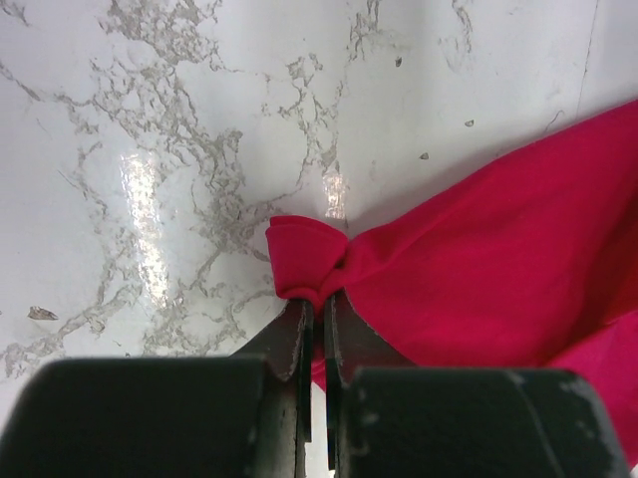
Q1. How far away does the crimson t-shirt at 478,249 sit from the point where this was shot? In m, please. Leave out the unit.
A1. 0.171

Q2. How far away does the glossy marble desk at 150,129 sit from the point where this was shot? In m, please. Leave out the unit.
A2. 0.130

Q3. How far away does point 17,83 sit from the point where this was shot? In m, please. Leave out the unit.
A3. 0.118

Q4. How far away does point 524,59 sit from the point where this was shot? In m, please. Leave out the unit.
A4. 0.154

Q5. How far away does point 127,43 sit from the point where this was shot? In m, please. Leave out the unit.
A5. 0.122

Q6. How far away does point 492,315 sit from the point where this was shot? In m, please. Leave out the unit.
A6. 0.186

